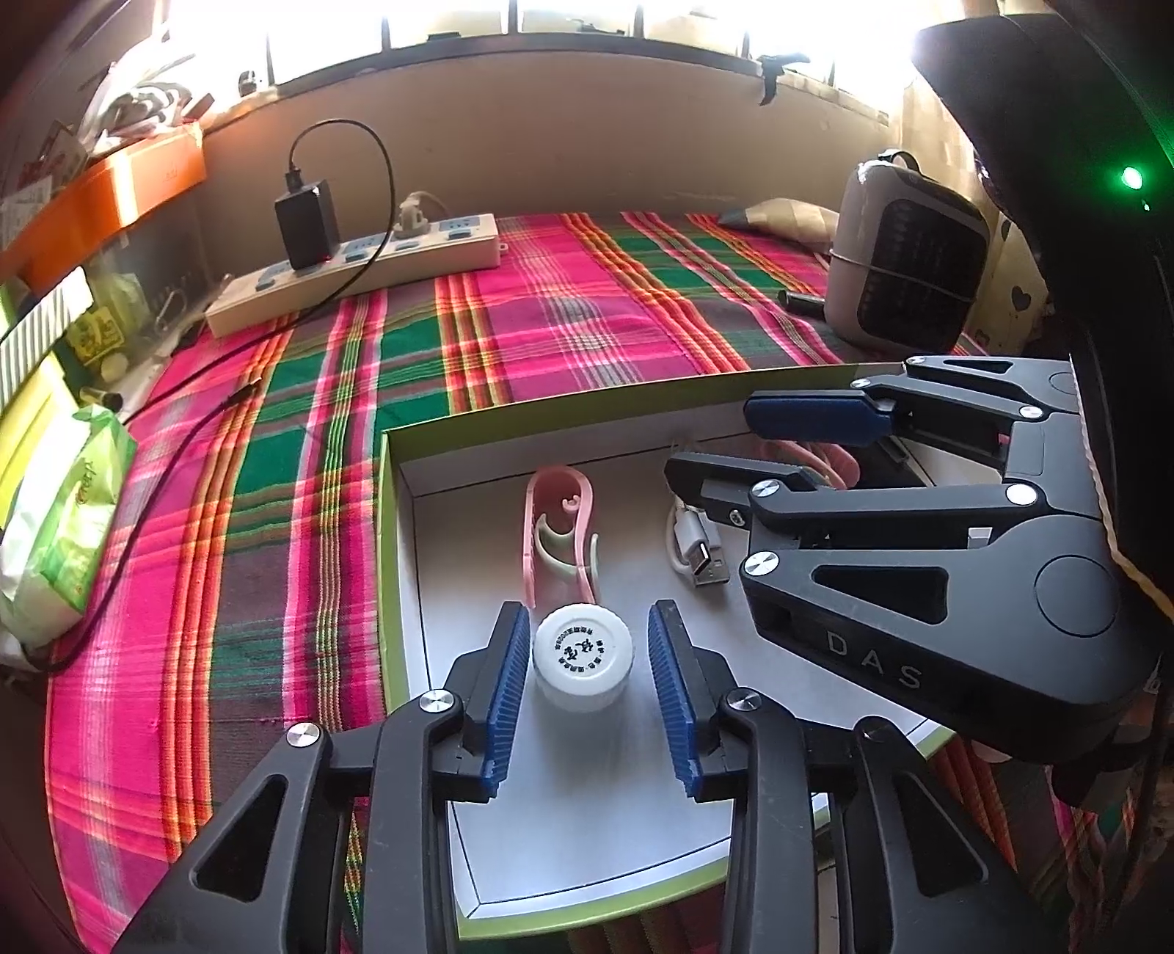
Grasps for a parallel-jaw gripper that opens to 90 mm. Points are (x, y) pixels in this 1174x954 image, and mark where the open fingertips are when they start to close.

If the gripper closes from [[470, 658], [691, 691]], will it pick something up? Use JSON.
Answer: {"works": true}

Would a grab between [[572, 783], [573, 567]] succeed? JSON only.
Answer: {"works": false, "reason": "blocked"}

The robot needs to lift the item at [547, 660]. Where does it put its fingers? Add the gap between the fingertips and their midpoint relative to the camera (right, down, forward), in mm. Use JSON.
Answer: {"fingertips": [[500, 662], [663, 671]], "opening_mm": 47, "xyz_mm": [-2, 48, 123]}

